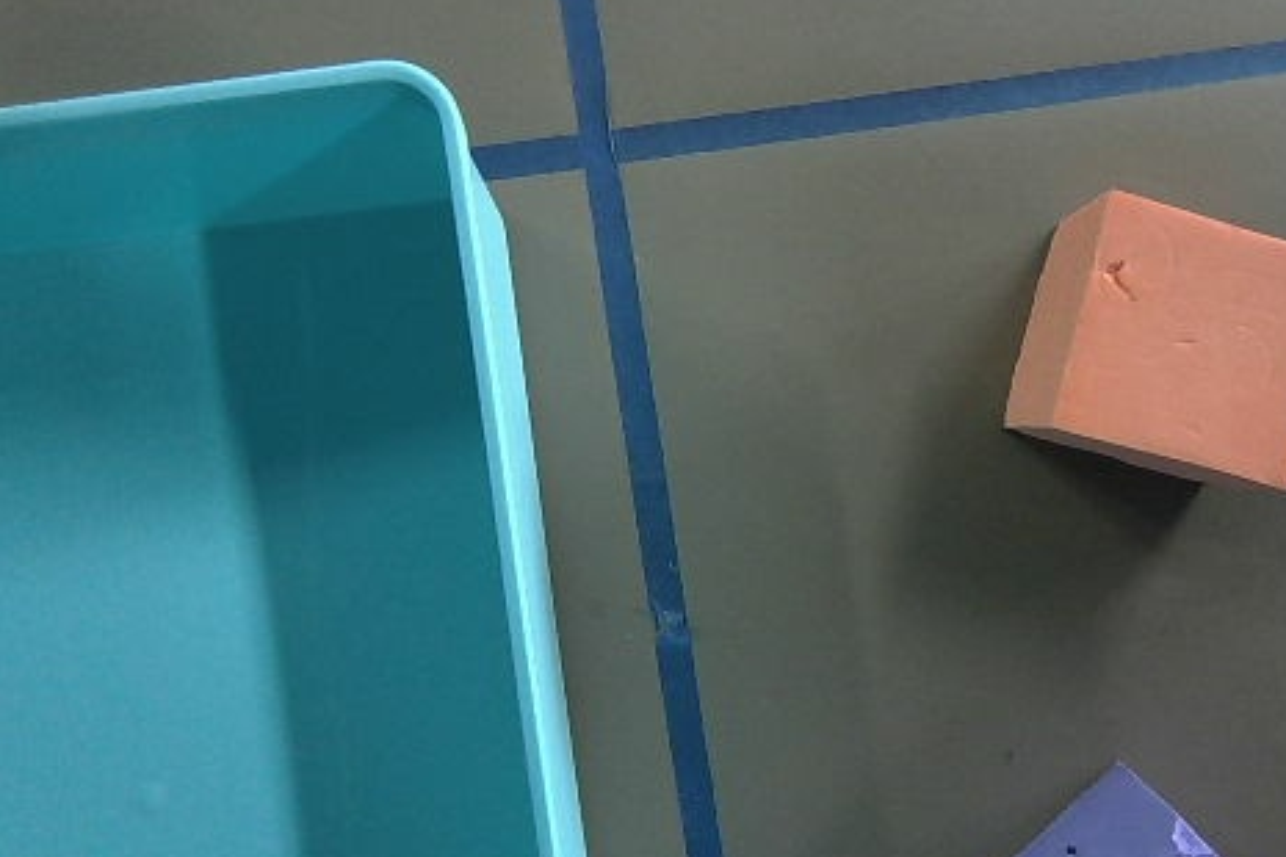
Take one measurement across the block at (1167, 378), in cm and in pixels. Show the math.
Real span ≈ 6.3 cm
Edge pixels: (1144, 466), (1209, 220)
Apparent span = √((1209 − 1144)² + (466 − 220)²) = 254 px
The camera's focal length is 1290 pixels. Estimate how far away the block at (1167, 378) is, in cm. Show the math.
Depth = focal length × real span ÷ apparent span = 1290 × 6.3 ÷ 254 = 32.0 cm
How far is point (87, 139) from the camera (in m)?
0.267
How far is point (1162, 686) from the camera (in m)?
0.371
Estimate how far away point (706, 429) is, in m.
0.363
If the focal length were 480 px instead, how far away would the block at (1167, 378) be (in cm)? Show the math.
Depth = focal length × real span ÷ apparent span = 480 × 6.3 ÷ 254 = 11.9 cm
